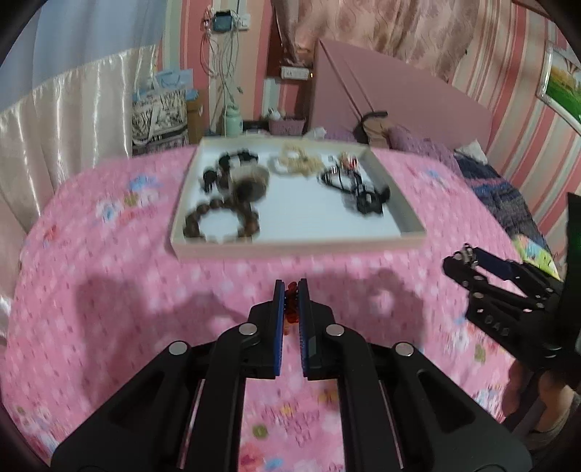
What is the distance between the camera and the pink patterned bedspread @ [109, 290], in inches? about 7.4 inches
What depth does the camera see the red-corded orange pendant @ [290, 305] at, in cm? about 12.0 centimetres
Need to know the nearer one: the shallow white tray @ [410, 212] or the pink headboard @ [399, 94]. the shallow white tray
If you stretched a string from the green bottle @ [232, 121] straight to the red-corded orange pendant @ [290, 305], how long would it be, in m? about 1.118 metres
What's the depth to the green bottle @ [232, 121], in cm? about 101.8 centimetres
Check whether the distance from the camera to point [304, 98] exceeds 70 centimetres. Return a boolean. true
